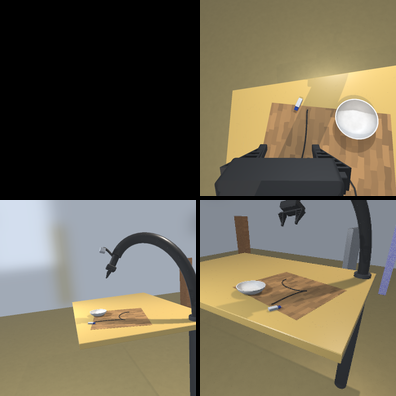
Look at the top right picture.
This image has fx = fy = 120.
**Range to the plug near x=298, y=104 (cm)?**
~41.1 cm

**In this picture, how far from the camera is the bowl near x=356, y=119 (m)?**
~0.374 m

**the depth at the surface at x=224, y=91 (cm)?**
~152.3 cm

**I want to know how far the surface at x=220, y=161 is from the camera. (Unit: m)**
~1.267 m

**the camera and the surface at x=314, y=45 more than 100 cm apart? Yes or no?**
yes

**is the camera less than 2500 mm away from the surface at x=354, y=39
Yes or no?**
yes

